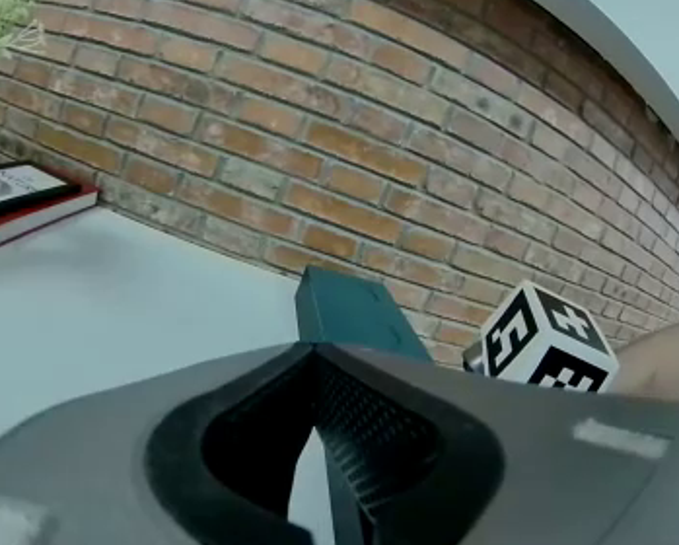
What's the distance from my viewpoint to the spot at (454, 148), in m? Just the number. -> 0.509
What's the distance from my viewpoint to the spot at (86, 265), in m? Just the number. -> 0.331
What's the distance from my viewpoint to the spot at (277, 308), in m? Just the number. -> 0.479
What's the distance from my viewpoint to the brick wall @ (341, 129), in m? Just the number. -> 0.469
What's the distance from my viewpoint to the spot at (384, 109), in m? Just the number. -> 0.463
